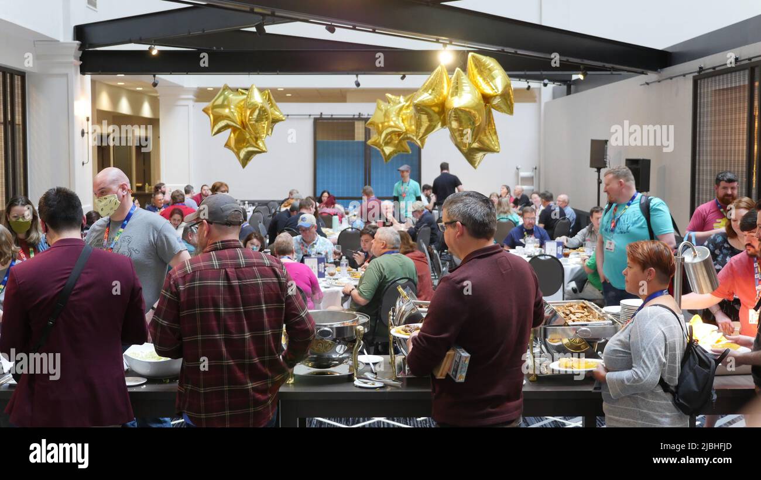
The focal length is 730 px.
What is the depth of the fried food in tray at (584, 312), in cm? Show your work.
Edges: (554, 306), (608, 319)
Physical size ≈ 26.7 cm
Size in pixels = sqrt((608 - 554)^2 + (319 - 306)^2) = 56 px
Depth = focal length * physical size / size in pixels = 730 * 26.7 / 56 = 348.1 cm
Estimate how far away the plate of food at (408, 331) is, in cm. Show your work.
Edges: (389, 332), (420, 329)
Physical size ≈ 13.7 cm
Size in pixels = sqrt((420 - 389)^2 + (332 - 329)^2) = 31 px
Depth = focal length * physical size / size in pixels = 730 * 13.7 / 31 = 322.6 cm
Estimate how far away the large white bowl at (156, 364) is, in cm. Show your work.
Edges: (126, 350), (178, 376)
Physical size ≈ 25.0 cm
Size in pixels = sqrt((178 - 126)^2 + (376 - 350)^2) = 58 px
Depth = focal length * physical size / size in pixels = 730 * 25.0 / 58 = 314.7 cm
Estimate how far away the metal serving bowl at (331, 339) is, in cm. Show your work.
Edges: (302, 363), (367, 316)
Physical size ≈ 35.4 cm
Size in pixels = sqrt((367 - 302)^2 + (363 - 316)^2) = 80 px
Depth = focal length * physical size / size in pixels = 730 * 35.4 / 80 = 323.0 cm
